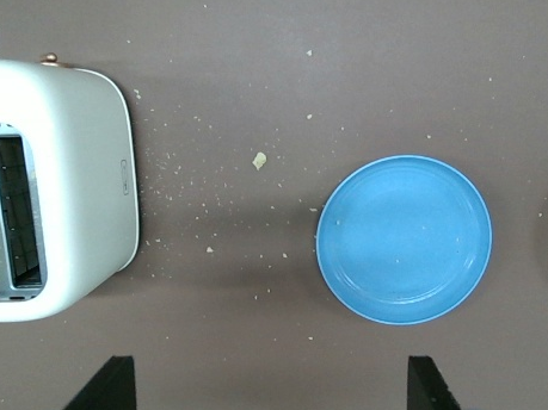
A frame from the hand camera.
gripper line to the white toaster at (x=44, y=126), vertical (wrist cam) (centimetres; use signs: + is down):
-10
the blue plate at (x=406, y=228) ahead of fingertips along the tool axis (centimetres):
37
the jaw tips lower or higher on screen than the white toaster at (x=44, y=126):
lower
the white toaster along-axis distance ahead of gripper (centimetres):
21
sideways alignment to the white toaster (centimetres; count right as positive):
-20
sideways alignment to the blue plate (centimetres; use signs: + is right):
+13
